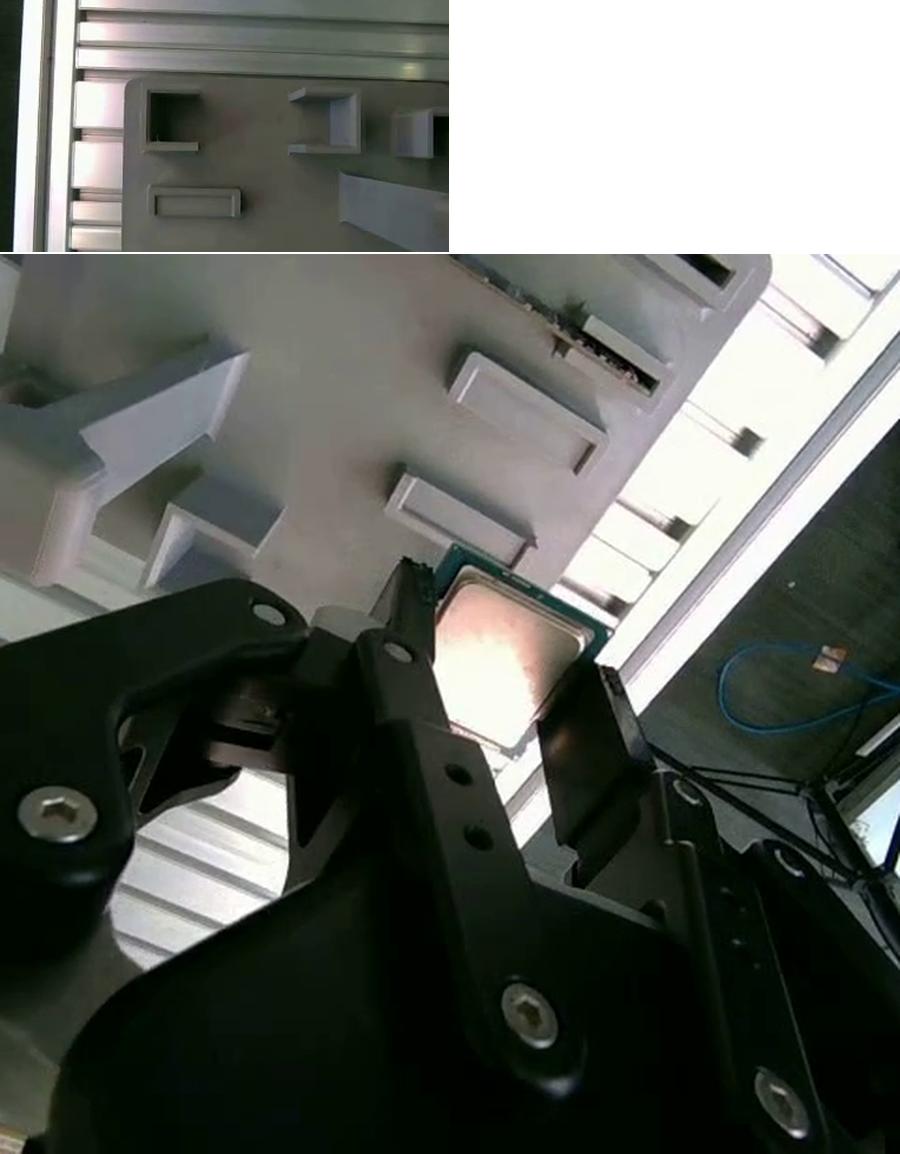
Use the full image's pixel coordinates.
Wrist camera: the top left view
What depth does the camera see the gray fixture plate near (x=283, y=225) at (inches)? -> 11.9 inches
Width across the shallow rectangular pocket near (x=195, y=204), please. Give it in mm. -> 19 millimetres
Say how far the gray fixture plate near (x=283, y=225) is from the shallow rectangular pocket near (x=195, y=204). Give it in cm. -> 6.1 centimetres
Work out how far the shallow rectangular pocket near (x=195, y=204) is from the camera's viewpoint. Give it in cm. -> 29.4 centimetres
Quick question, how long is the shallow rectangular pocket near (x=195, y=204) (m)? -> 0.058 metres
